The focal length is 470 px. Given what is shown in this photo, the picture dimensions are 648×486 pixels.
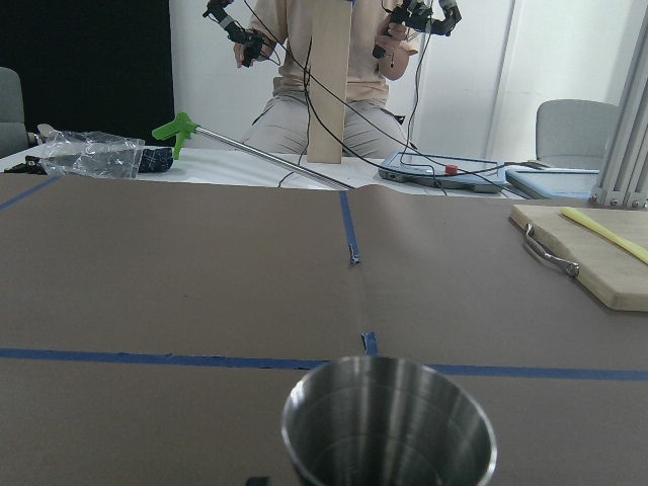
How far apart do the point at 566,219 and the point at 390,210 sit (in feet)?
0.685

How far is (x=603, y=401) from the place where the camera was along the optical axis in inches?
11.51

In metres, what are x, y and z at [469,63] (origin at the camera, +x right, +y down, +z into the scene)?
(0.755, -0.953, 2.457)

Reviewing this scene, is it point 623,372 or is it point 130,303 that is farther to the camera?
point 130,303

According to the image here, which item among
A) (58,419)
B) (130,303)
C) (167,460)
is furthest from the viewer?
(130,303)

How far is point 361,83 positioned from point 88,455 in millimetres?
1578

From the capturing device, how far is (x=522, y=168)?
4.286ft

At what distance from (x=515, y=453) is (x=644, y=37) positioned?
0.564 metres

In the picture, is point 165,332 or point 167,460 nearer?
point 167,460

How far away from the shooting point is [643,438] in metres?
0.265

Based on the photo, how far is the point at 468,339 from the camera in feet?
1.141

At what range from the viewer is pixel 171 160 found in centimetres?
110.9

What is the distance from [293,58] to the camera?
1.539m

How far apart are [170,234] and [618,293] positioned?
42.4cm

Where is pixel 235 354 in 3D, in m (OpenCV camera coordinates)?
(-0.060, 0.073, 0.315)

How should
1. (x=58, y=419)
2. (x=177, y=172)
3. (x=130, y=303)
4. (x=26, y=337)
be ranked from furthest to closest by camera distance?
1. (x=177, y=172)
2. (x=130, y=303)
3. (x=26, y=337)
4. (x=58, y=419)

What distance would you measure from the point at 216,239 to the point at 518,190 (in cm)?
86.6

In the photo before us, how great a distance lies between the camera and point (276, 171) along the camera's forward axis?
3.786ft

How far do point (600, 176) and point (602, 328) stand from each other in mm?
369

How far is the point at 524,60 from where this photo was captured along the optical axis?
2455 mm

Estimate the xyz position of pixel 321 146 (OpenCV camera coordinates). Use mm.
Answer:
(-8, -263, 1244)

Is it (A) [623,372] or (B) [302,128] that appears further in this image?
(B) [302,128]

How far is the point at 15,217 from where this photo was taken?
1.694ft
